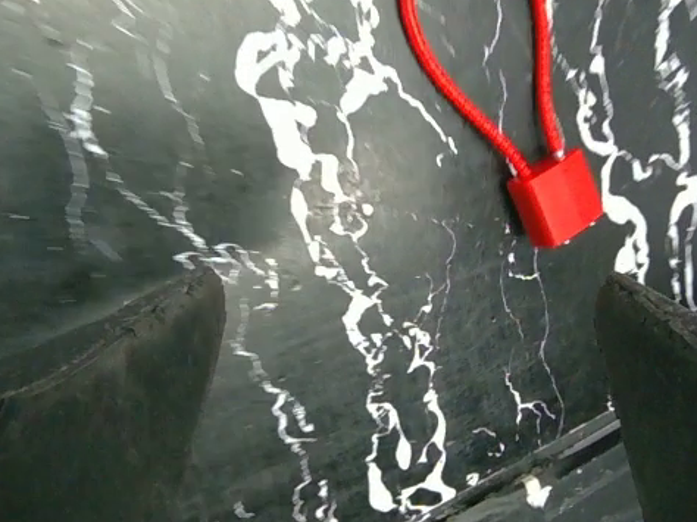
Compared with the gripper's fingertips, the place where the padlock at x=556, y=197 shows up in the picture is higher.
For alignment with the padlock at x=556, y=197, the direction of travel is right.
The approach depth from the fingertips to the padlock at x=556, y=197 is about 88 mm.
